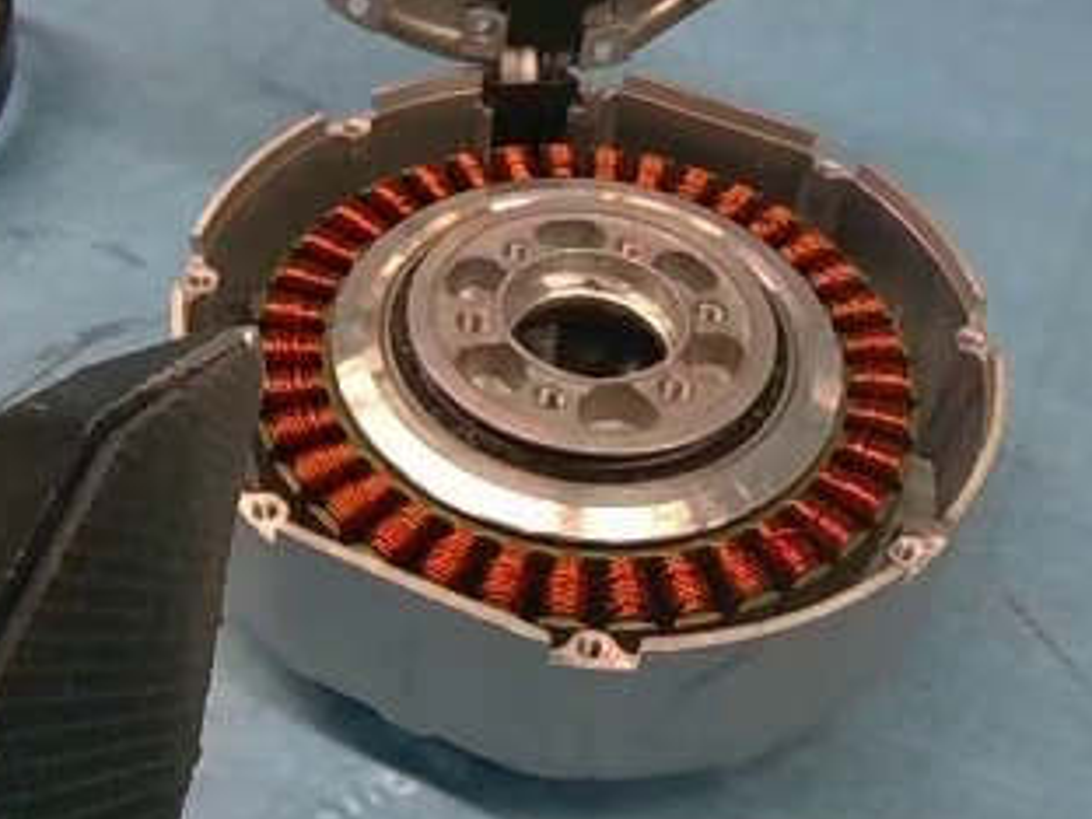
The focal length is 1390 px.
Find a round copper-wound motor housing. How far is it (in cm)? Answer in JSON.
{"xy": [607, 677], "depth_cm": 13.4}
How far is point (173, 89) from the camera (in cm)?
24.7
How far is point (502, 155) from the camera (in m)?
0.193
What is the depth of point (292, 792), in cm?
14.7
